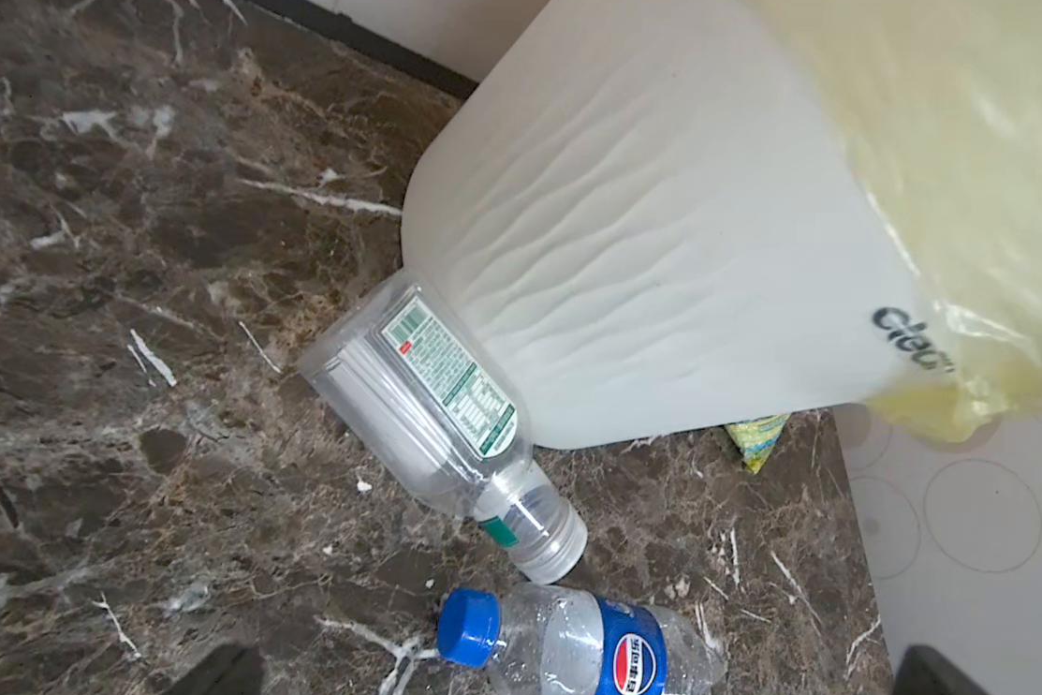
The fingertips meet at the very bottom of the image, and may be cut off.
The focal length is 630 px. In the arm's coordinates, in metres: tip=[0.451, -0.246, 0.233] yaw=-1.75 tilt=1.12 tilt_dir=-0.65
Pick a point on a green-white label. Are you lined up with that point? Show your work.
Green-white label: pixel (434, 354)
Going straight down, the gripper lands at: (171, 676)
Error right in the picture: about 0.060 m
Error up in the picture: about 0.119 m
Picture right, in the arm's axes = (cos(yaw), sin(yaw)) = (cos(-1.75), sin(-1.75)) = (-0.178, -0.984)
Picture up, in the arm's axes = (-sin(yaw), cos(yaw)) = (0.984, -0.178)
Move = error right * picture right + error up * picture up = 0.060 * (-0.178, -0.984) + 0.119 * (0.984, -0.178) = (0.106, -0.080) m
New position = tip + move = (0.451, -0.246) + (0.106, -0.080) = (0.557, -0.326) m
Length of the move = sqrt(0.106^2 + (-0.080)^2) = 0.133 m
Lined up (within 0.02 m)? 0.133 >= 0.02, so no
